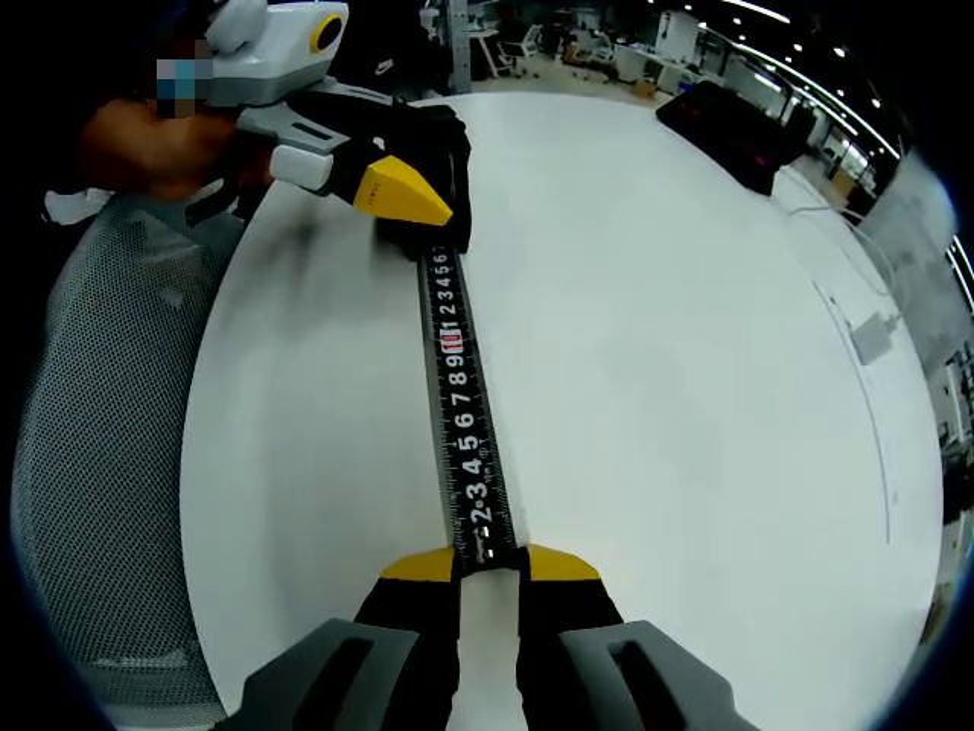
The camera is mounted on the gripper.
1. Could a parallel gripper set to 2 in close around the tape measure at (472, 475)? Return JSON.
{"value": true}
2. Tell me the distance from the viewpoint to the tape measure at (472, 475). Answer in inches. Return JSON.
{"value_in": 4.6}
